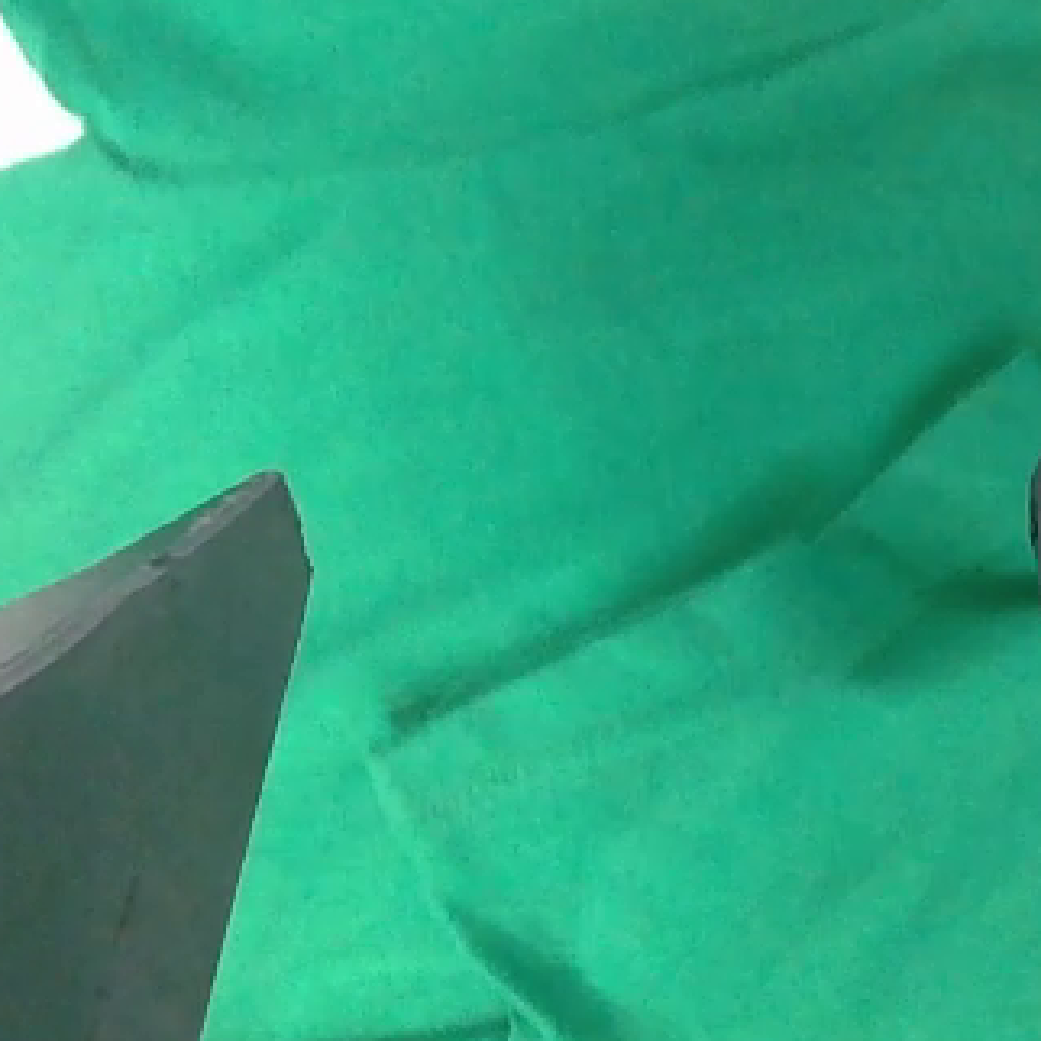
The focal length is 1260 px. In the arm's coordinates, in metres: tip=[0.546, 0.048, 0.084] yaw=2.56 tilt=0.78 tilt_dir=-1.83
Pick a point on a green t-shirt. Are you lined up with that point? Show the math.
Green t-shirt: pixel (716, 53)
Where the gripper would land if it went straight down: (818, 355)
Offset right in the picture ≈ -0.021 m
Offset up in the picture ≈ 0.057 m
Picture right, in the arm's axes = (cos(yaw), sin(yaw)) = (cos(2.56), sin(2.56)) = (-0.836, 0.549)
Picture up, in the arm's axes = (-sin(yaw), cos(yaw)) = (-0.549, -0.836)
Move = offset right * picture right + offset up * picture up = -0.021 * (-0.836, 0.549) + 0.057 * (-0.549, -0.836) = (-0.014, -0.059) m
Goal = tip + move = (0.546, 0.048) + (-0.014, -0.059) = (0.532, -0.011) m
Distance to move = sqrt((-0.014)^2 + (-0.059)^2) = 0.061 m
Lined up (within 0.02 m)? 0.061 >= 0.02, so no
